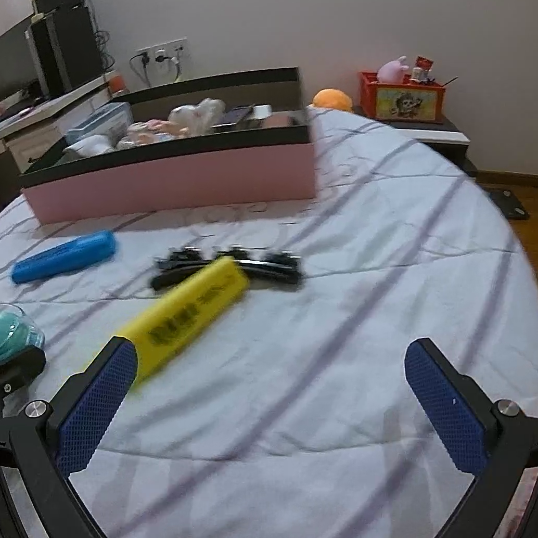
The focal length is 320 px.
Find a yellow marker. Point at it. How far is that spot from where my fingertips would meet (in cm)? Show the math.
Where the fingertips would meet: at (271, 338), depth ~ 12.9 cm
Yellow marker: at (192, 315), depth ~ 15.6 cm
Ahead = object depth - fingertip depth = 15.6 - 12.9 = 2.7 cm
Right of the fingertips ~ -3.9 cm
Down from the fingertips ~ -0.4 cm
Straight-line distance = sqrt(ahead**2 + right**2 + down**2) = sqrt(2.7**2 + (-3.9)**2 + (-0.4)**2) = 4.8 cm
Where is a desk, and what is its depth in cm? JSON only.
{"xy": [15, 123], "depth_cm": 84.9}
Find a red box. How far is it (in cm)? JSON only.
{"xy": [403, 102], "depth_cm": 106.3}
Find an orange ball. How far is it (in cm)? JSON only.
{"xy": [333, 99], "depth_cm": 103.1}
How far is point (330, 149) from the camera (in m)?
0.293
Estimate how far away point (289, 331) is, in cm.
15.4
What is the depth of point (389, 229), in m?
0.199
